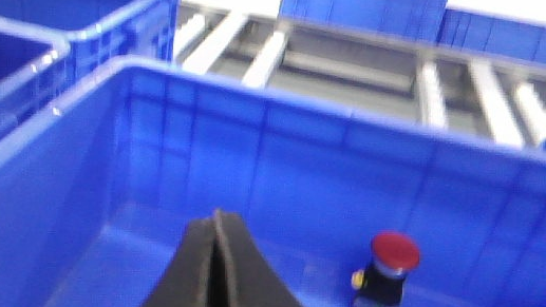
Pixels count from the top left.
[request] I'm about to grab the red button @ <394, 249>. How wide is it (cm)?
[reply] 3.5
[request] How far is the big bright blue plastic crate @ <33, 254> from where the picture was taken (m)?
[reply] 0.371
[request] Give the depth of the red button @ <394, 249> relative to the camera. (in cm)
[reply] 39.8
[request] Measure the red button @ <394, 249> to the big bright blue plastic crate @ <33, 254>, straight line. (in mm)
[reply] 269
